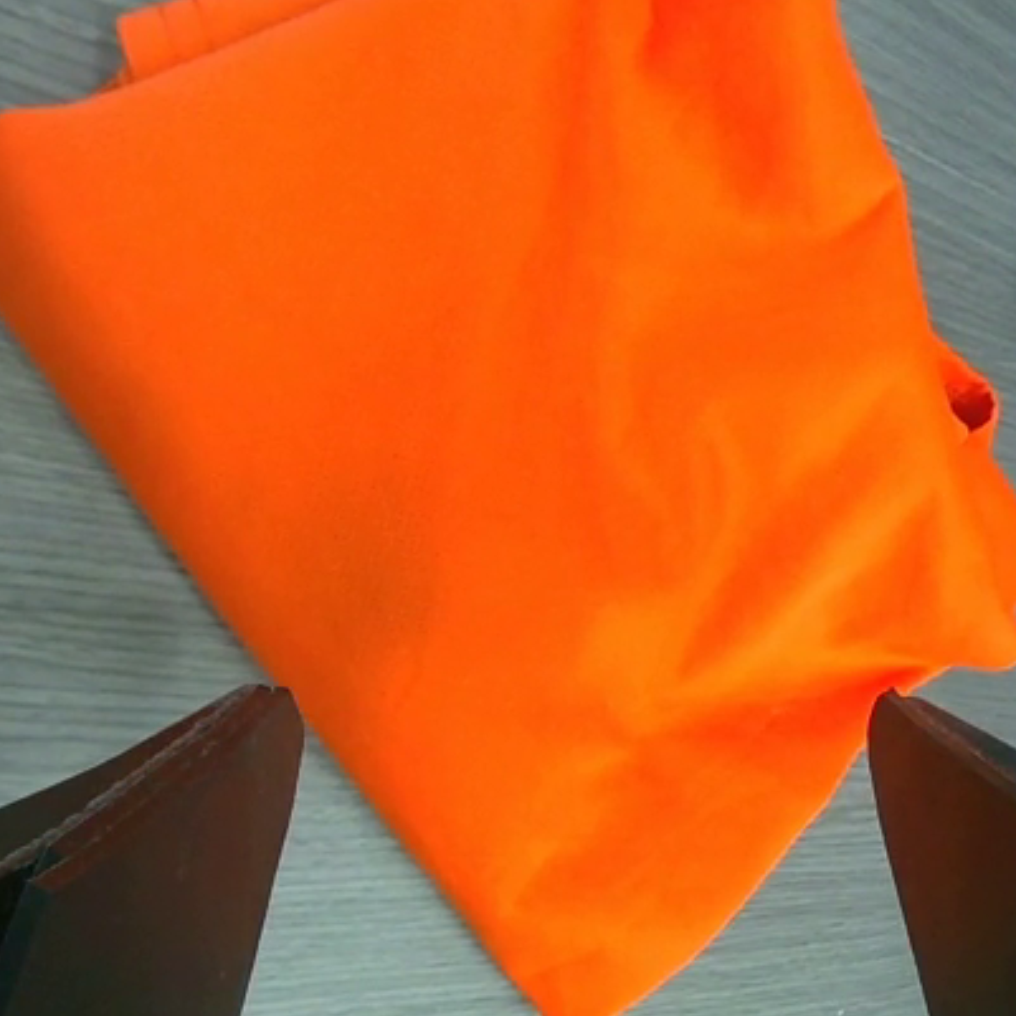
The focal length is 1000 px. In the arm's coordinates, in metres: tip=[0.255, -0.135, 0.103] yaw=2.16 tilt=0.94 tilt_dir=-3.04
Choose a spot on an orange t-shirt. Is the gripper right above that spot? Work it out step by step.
Orange t-shirt: at (482, 307)
Spot straight below the gripper: (405, 656)
Error right in the picture: about 0.016 m
Error up in the picture: about 0.072 m
Picture right, in the arm's axes = (cos(yaw), sin(yaw)) = (cos(2.16), sin(2.16)) = (-0.556, 0.831)
Picture up, in the arm's axes = (-sin(yaw), cos(yaw)) = (-0.831, -0.556)
Move = error right * picture right + error up * picture up = 0.016 * (-0.556, 0.831) + 0.072 * (-0.831, -0.556) = (-0.069, -0.027) m
New position = tip + move = (0.255, -0.135) + (-0.069, -0.027) = (0.186, -0.162) m
Distance to move = sqrt((-0.069)^2 + (-0.027)^2) = 0.074 m
Lined up (within 0.02 m)? 0.074 >= 0.02, so no
